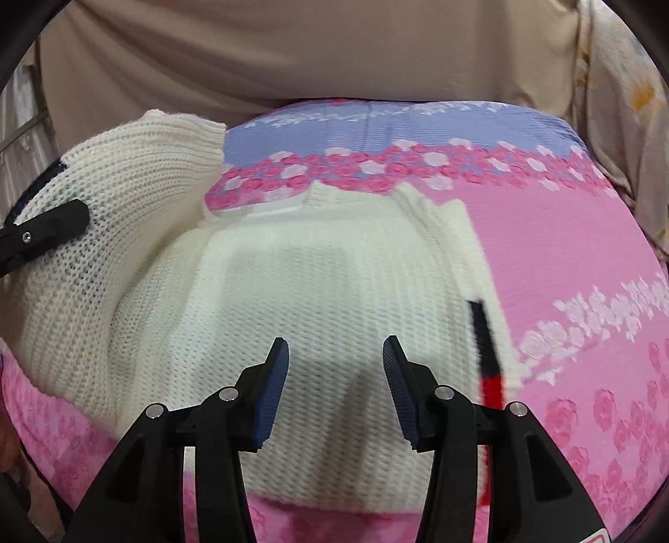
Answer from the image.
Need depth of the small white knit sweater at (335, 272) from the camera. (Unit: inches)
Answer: 6.9
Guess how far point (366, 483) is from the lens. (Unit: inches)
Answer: 3.9
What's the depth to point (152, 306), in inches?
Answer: 6.2
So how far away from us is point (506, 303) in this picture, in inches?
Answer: 6.9
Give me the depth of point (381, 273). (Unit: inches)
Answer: 6.7
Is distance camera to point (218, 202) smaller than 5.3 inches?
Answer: no
